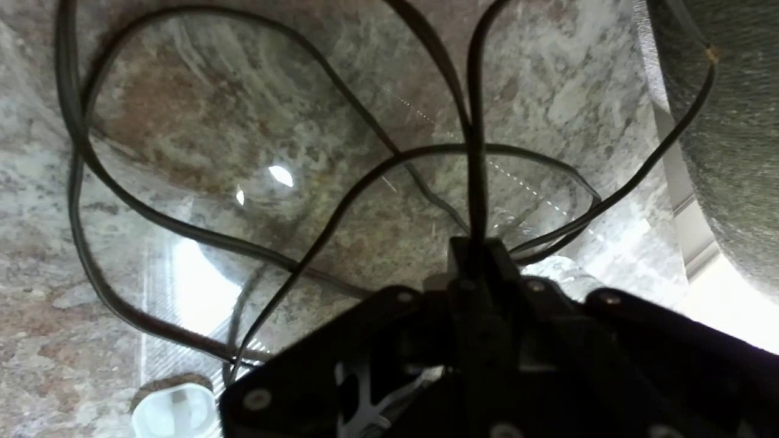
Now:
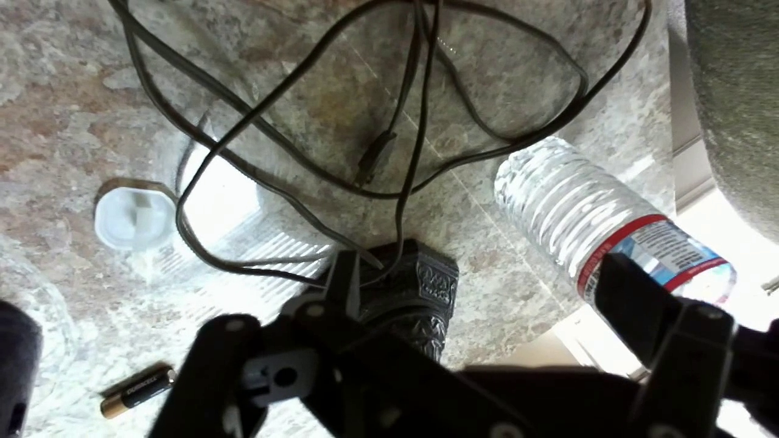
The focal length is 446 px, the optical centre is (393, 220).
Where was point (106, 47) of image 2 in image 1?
[53, 270]
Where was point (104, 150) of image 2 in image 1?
[60, 368]
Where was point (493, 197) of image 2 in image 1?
hidden
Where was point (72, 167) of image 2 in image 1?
[23, 393]
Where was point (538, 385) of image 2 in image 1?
on the gripper
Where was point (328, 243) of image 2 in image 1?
hidden
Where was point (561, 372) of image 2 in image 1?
on the gripper
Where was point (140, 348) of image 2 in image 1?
out of view
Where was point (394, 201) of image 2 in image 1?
hidden
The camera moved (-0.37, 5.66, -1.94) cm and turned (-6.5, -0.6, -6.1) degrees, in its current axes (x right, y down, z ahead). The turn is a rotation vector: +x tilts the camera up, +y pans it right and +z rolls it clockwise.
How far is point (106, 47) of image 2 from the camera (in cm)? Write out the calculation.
Match in image 1: (53, 270)
Lens distortion: small
With the camera's turn undone = (53, 270) rotated by (6.5, 0.6, 6.1) degrees = (60, 183)
Disparity in y = 183 - 47 = 136 px
Pixels from centre = 183 - 220 = -37 px
Depth = (focal length * move down - pixels from centre * move ahead) / disparity = (446 * 5.66 - (-37) * (-1.94)) / 136 = (2524.36 - 71.78) / 136 = 2452.58 / 136 = 18.0 cm
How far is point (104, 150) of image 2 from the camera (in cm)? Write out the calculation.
Match in image 1: (60, 368)
Lens distortion: small
With the camera's turn undone = (60, 368) rotated by (6.5, 0.6, 6.1) degrees = (65, 279)
Disparity in y = 279 - 150 = 129 px
Pixels from centre = 279 - 220 = 59 px
Depth = (focal length * move down - pixels from centre * move ahead) / disparity = (446 * 5.66 - 59 * (-1.94)) / 129 = (2524.36 - (-114.46)) / 129 = 2638.82 / 129 = 20.5 cm
